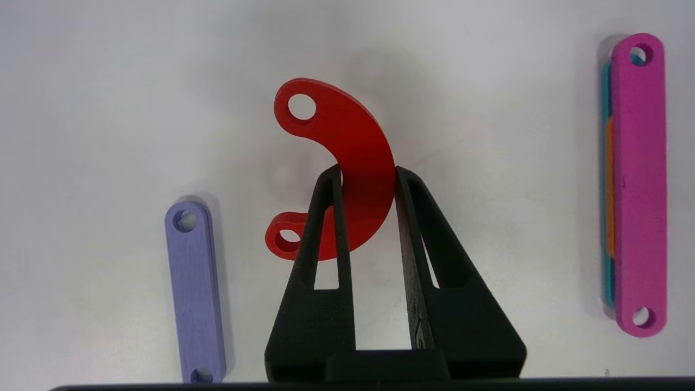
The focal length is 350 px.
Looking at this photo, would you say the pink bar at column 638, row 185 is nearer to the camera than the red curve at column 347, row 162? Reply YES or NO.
NO.

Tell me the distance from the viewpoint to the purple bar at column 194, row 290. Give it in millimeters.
156

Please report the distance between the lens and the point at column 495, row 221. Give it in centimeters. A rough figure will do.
16

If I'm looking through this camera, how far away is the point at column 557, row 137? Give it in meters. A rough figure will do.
0.16

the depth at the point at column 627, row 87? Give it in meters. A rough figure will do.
0.15

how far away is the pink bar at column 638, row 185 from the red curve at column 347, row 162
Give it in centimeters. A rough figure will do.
13

